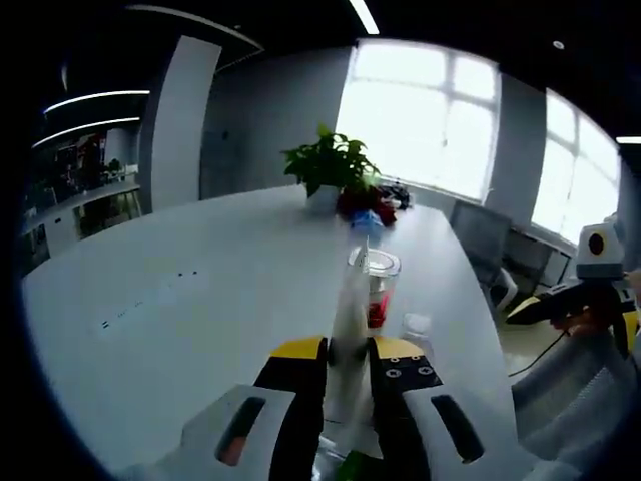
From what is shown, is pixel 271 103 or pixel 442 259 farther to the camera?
pixel 271 103

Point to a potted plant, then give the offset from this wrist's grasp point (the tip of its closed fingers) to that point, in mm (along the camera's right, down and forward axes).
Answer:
(332,165), offset (-34, -363, 656)

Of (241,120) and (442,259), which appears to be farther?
(241,120)

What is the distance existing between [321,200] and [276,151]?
73.83 inches

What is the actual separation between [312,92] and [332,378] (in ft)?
8.52

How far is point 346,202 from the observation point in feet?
3.06

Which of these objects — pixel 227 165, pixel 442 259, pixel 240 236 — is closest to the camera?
pixel 240 236

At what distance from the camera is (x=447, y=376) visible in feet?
0.73

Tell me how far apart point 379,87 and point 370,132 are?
0.55 metres

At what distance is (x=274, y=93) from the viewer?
2.04 m

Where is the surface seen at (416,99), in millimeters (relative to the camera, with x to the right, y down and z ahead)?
(762, -1503, 1690)

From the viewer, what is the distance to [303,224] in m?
0.72

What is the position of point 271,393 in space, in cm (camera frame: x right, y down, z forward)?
(-2.4, 5.0, 5.8)

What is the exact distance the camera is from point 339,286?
40.5 cm

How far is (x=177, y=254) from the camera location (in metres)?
0.39

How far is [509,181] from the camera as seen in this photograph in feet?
5.15

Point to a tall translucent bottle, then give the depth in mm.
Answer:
(353, 301), 104 mm

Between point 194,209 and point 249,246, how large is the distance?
0.46 m

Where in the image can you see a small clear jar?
[416,327]

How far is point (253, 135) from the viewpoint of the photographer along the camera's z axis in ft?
7.53
